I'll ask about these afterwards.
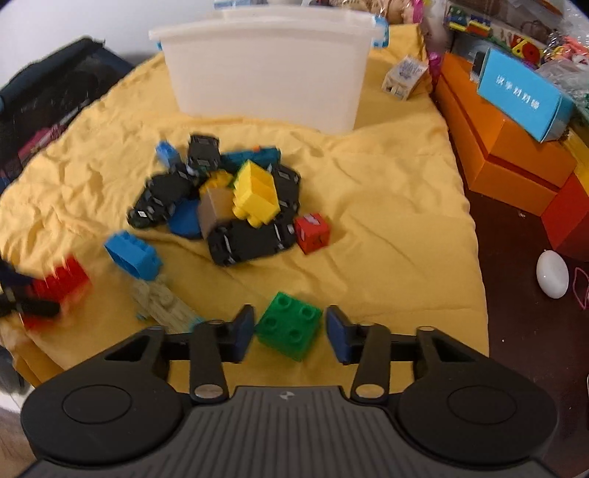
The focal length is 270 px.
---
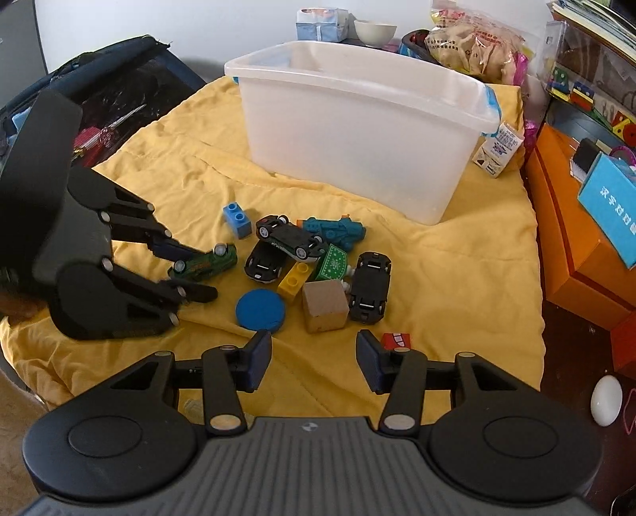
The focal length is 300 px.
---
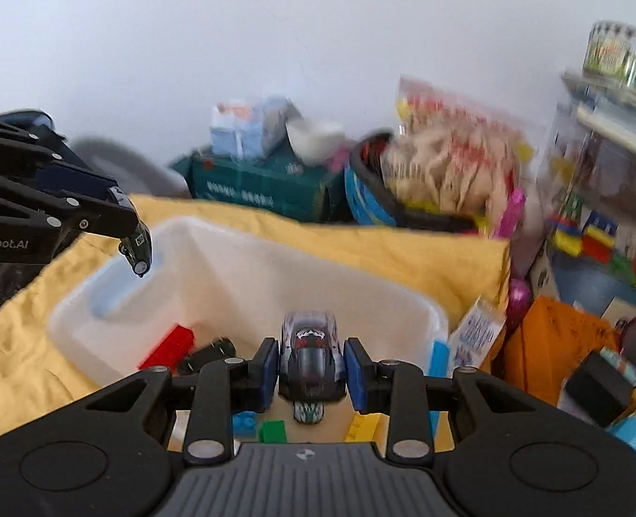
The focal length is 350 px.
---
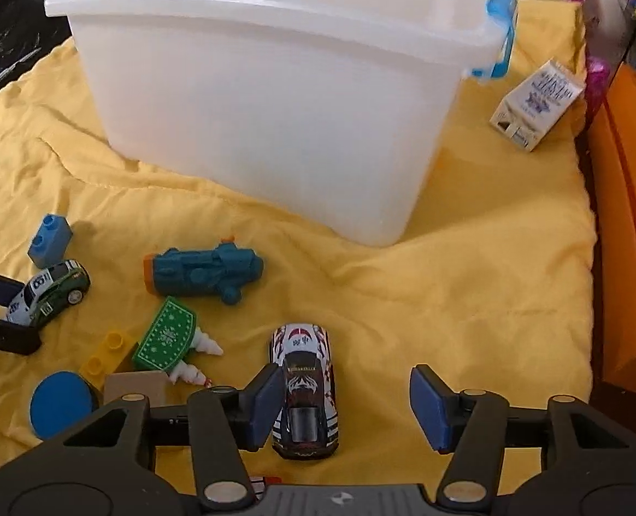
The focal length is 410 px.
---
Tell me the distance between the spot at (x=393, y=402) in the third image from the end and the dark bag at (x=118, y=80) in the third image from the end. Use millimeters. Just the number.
761
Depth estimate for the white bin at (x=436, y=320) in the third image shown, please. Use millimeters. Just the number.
252
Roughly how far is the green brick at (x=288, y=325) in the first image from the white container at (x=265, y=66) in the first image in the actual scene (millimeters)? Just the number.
257
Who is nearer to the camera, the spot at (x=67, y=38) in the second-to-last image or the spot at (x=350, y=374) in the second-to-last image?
spot at (x=350, y=374) in the second-to-last image
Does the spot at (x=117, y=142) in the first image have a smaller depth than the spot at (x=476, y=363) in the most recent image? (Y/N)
N
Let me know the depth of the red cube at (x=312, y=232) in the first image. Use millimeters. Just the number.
195
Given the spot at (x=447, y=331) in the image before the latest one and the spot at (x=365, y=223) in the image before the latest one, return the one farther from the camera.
spot at (x=365, y=223) in the image before the latest one
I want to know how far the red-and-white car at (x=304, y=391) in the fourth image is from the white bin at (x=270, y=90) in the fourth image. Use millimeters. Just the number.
137
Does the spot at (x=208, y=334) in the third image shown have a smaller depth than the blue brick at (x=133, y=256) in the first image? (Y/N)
N
